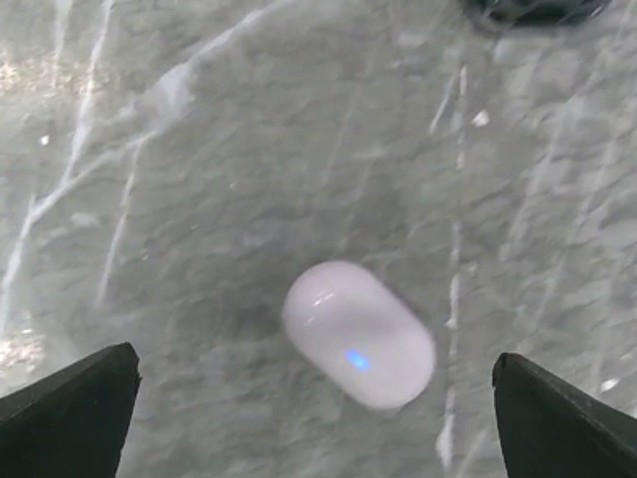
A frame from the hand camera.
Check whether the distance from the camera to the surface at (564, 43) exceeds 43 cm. No
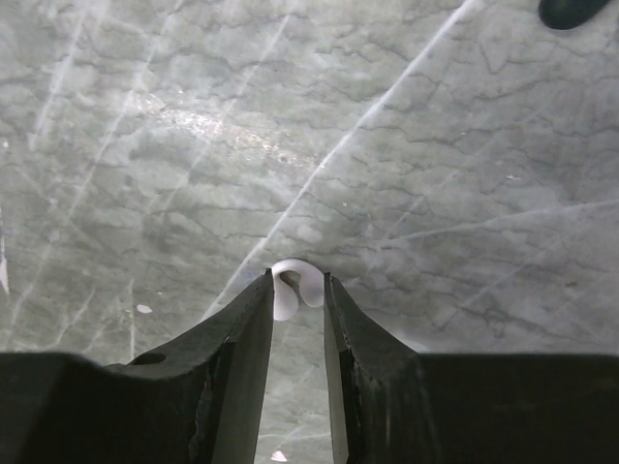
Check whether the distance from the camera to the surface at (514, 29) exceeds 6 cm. Yes
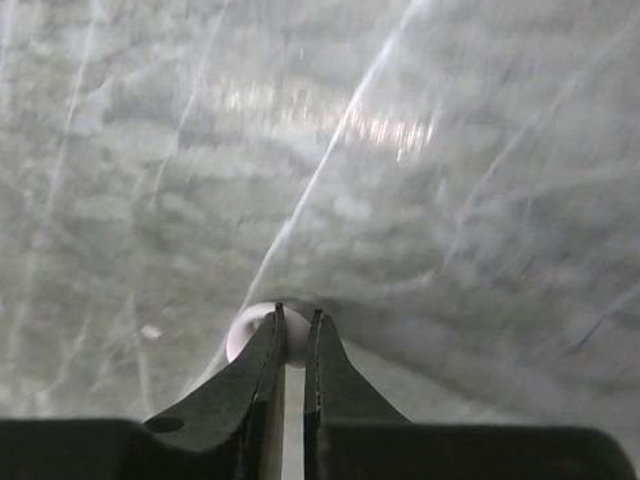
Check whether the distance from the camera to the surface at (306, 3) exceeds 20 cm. No
